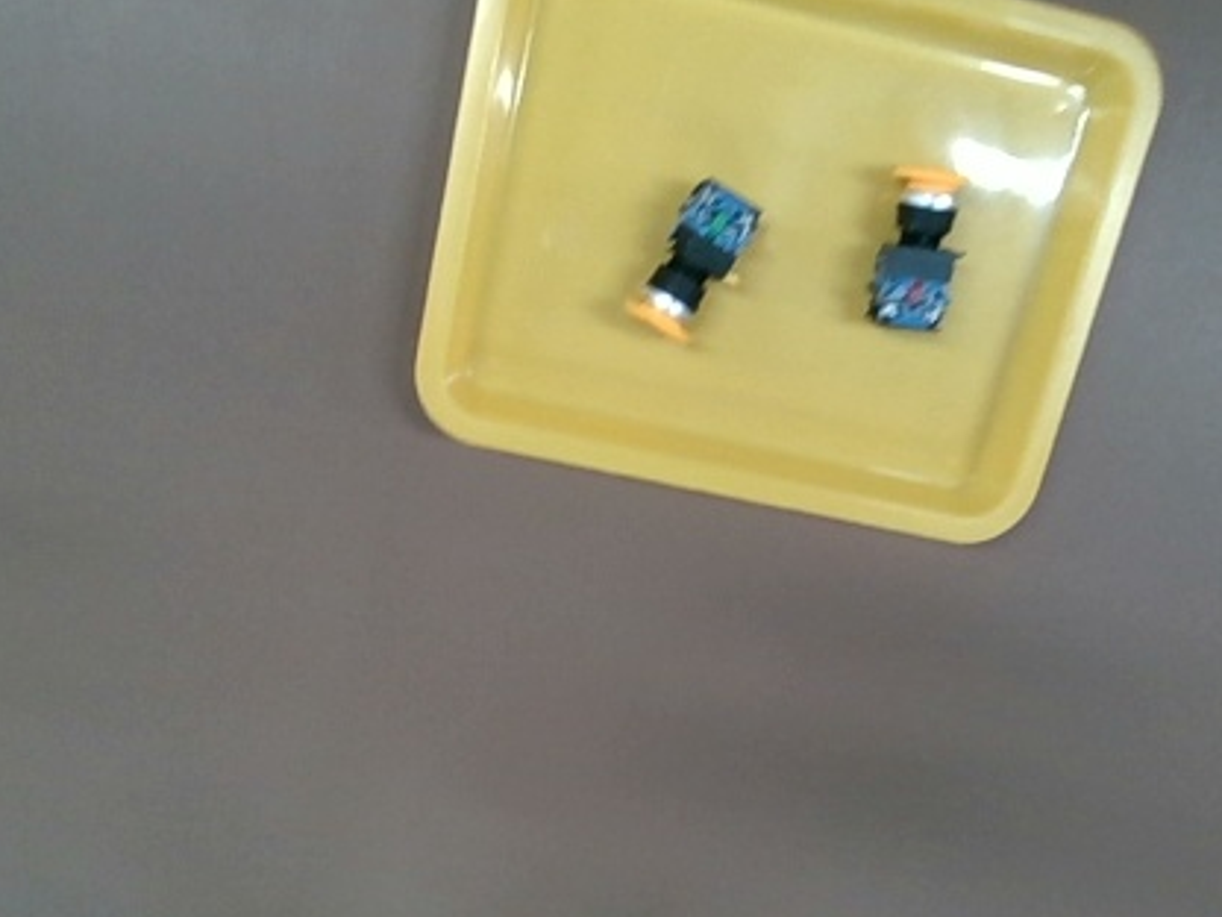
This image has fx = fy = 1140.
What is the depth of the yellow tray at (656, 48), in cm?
57.8
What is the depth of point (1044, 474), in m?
0.630
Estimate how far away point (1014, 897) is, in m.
0.705
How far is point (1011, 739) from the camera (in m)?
0.674
